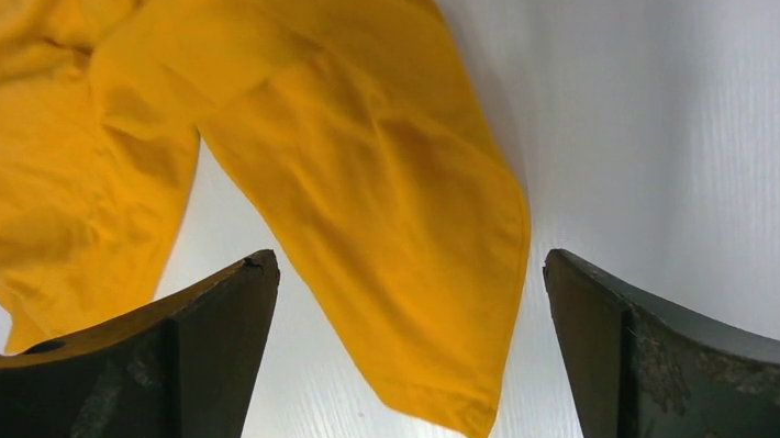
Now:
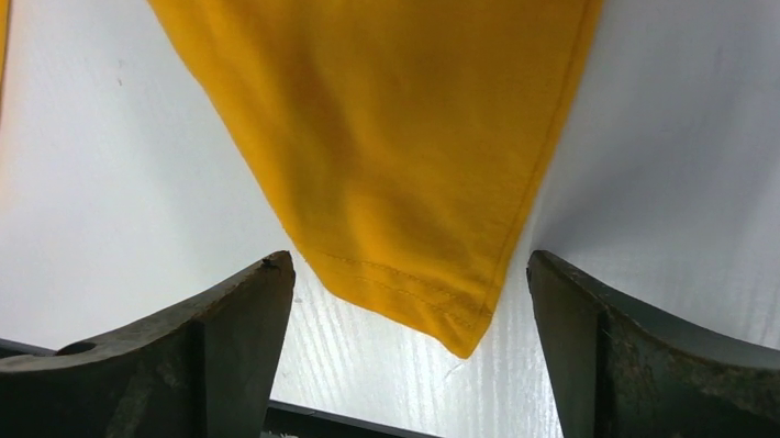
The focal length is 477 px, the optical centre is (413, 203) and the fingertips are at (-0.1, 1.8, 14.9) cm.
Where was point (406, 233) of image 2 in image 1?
[436, 364]
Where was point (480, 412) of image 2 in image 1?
out of view
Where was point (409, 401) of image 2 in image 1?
out of view
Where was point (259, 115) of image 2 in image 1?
[347, 305]
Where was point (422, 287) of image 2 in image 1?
[448, 397]
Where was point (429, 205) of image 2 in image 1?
[449, 346]
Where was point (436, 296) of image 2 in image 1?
[458, 404]
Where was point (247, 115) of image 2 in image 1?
[336, 300]
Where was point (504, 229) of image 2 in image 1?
[496, 358]
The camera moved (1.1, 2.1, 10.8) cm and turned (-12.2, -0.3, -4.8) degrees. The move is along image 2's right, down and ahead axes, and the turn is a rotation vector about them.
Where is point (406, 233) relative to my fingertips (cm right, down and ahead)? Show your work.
In image 1: (436, 364)
Lens distortion: small
Corrected for the turn = (436, 364) rotated by (12.2, 0.3, 4.8) degrees = (429, 258)
Disparity in y = 258 - 233 = 25 px
Pixels from centre = 258 - 203 = 55 px
Depth = (focal length * move down - pixels from centre * move ahead) / disparity = (477 * 2.1 - 55 * 10.8) / 25 = (1001.7 - 594) / 25 = 407.7 / 25 = 16.3 cm
Right of the camera = (x - centre x) * depth / focal length = (406 - 413) * 16.3 / 477 = -0.2 cm
Down from the camera = (y - centre y) * depth / focal length = (233 - 203) * 16.3 / 477 = 1.0 cm
From the fingertips = (right, down, depth) - fingertips = (-0.2, 1.0, 16.3) - (-0.1, 1.8, 14.9) = (-0.1, -0.8, 1.4) cm
Between the fingers? maybe
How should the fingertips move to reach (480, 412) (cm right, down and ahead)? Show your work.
In image 1: out of view, so can't triangulate
Depth ~ 19.4 cm
Right of the camera = (x - centre x) * depth / focal length = (480 - 413) * 19.4 / 477 = 2.7 cm
Down from the camera = (y - centre y) * depth / focal length = (412 - 203) * 19.4 / 477 = 8.5 cm
From the fingertips = (right, down, depth) - fingertips = (2.7, 8.5, 19.4) - (-0.1, 1.8, 14.9) = (2.8, 6.7, 4.5) cm
Between the fingers? no
